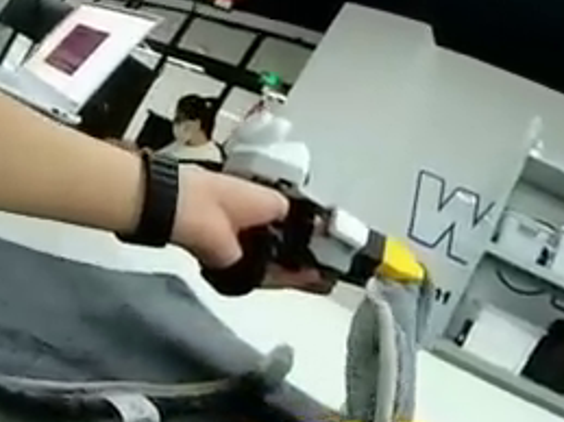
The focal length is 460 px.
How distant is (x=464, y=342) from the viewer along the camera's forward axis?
7.347ft

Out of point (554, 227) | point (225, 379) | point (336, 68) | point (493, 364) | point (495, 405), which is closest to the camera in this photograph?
point (225, 379)

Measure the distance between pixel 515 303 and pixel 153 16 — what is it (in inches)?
102.19

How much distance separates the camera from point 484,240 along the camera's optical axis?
214.9 centimetres

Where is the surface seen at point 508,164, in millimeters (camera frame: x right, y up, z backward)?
(1478, 315, -2750)

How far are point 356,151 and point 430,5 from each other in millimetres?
1178

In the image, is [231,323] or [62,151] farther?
[231,323]

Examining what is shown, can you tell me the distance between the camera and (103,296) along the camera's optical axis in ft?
1.321

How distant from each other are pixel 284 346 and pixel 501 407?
63.0 cm

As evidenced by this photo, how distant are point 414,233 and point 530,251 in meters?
0.848

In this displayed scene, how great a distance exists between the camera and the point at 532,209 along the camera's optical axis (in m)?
2.530

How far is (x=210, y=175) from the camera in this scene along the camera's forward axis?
31.8 cm

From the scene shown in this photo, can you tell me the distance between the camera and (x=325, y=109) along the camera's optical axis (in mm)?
3171

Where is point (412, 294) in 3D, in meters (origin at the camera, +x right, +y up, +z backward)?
(0.105, -0.069, -0.359)

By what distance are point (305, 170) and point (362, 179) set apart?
8.923ft

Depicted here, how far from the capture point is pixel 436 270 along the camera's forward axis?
2793 mm

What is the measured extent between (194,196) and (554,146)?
301.1cm

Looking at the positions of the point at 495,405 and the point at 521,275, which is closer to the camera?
the point at 495,405

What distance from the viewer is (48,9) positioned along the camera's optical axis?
2530mm

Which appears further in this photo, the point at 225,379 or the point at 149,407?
the point at 225,379

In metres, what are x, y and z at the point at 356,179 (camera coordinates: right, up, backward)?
(0.495, 0.212, -3.053)

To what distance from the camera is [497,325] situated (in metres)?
2.225

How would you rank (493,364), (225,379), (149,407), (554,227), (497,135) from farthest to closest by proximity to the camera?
(497,135), (554,227), (493,364), (225,379), (149,407)
